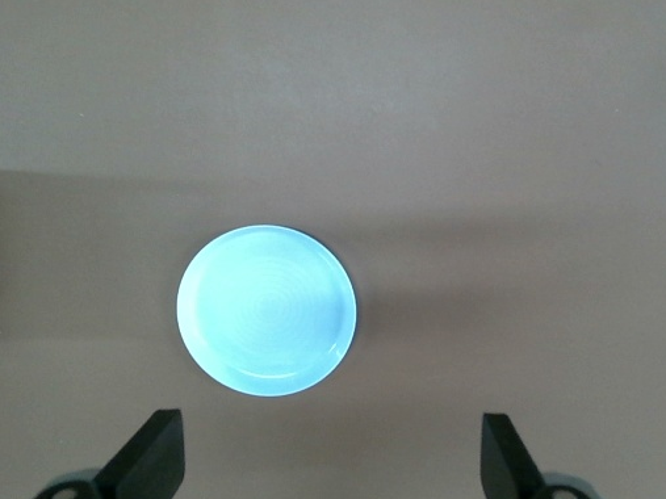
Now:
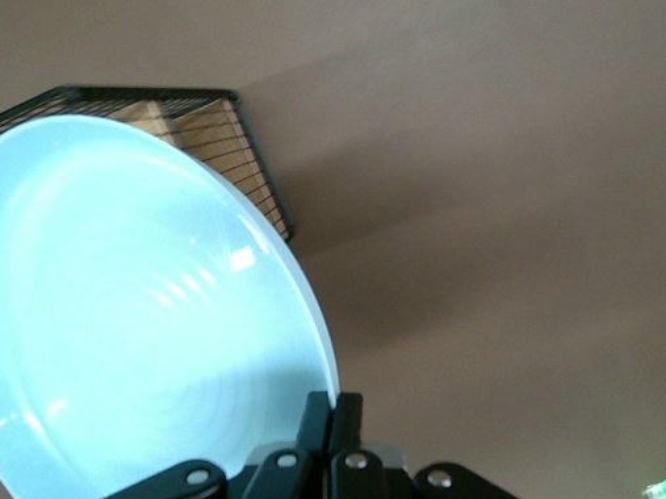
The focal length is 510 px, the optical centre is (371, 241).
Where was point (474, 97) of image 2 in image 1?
[184, 257]
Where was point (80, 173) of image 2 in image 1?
out of view
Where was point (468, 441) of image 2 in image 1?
out of view
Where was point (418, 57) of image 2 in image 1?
[146, 206]
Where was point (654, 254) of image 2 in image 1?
[301, 436]
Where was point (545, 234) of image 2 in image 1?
[215, 391]
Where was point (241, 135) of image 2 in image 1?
out of view
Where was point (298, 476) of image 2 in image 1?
on the gripper
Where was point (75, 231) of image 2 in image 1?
out of view
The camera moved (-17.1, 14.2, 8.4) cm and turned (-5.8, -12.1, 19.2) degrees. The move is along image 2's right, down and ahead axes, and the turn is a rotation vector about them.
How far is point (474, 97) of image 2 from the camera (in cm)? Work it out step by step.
Match in image 1: (184, 257)
Lens distortion: small
Corrected for the turn = (184, 257) rotated by (5.8, 12.1, -19.2) degrees = (304, 247)
Shift in x = 304 − 474 = -170 px
Pixels from centre = 304 − 371 = -67 px
Depth = (focal length × move right − pixels from centre × move ahead) ÷ shift = (510 × (-17.1) − (-67) × 8.4) ÷ (-170) = (-8721 − (-562.8)) ÷ (-170) = -8158.2 ÷ (-170) = 48.0 cm
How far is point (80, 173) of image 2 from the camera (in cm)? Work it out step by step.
Match in image 1: out of view, so can't triangulate
Depth ≈ 18.0 cm
